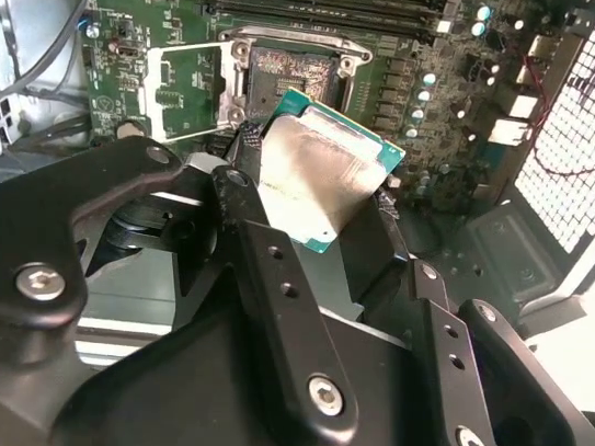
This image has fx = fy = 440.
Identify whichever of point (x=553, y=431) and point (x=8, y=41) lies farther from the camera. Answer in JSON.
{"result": "point (x=8, y=41)"}
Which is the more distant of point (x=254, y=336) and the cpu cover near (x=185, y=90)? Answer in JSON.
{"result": "cpu cover near (x=185, y=90)"}
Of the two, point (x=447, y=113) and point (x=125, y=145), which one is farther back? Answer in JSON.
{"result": "point (x=447, y=113)"}
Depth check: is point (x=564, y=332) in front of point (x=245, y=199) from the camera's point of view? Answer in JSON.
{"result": false}
